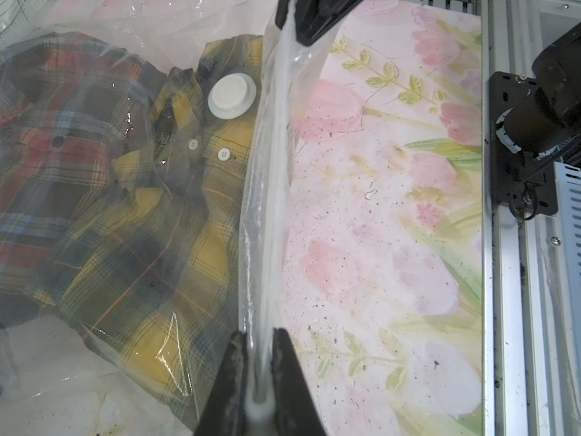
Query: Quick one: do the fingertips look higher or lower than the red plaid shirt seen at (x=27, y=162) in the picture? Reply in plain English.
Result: In the picture, the fingertips appear lower than the red plaid shirt seen at (x=27, y=162).
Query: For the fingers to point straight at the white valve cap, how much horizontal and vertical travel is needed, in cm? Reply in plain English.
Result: To center the white valve cap on the tool axis, the gripper moves 2.8 cm left and 2.4 cm up.
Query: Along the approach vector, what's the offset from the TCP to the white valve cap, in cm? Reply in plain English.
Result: The along-axis distance from the fingertips to the white valve cap works out to 24.3 cm.
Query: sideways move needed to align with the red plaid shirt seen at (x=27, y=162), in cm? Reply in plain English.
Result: The side offset from the fingertips to the red plaid shirt works out to 25.4 cm left.
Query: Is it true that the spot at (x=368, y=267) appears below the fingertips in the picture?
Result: No.
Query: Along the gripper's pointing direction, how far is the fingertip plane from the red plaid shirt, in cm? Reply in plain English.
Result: In the pointing direction, the distance still to close between the jaws and the red plaid shirt is 23.3 cm.
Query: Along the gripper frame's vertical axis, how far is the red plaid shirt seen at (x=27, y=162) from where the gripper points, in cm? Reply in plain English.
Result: The up/down offset of the red plaid shirt seen at (x=27, y=162) from the tool axis, in gripper coordinates, is 3.9 cm down.
